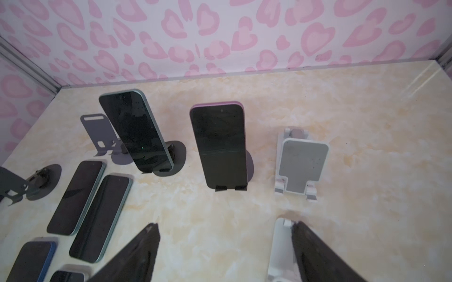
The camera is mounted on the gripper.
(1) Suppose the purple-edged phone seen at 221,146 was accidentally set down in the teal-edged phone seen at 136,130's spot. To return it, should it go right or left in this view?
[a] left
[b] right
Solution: b
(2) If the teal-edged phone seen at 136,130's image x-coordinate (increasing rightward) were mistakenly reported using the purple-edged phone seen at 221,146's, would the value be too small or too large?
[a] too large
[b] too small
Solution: a
